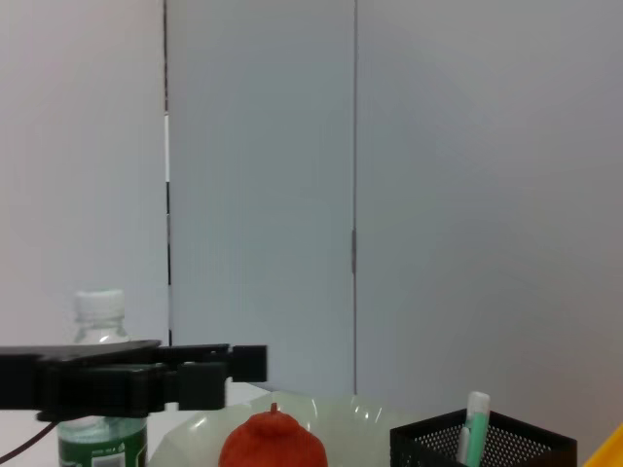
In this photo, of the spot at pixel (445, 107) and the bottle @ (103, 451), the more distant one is the spot at pixel (445, 107).
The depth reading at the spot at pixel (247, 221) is 78.6 cm.
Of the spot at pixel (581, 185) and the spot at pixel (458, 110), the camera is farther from the spot at pixel (458, 110).
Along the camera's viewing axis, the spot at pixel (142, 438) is 41.4 cm out.
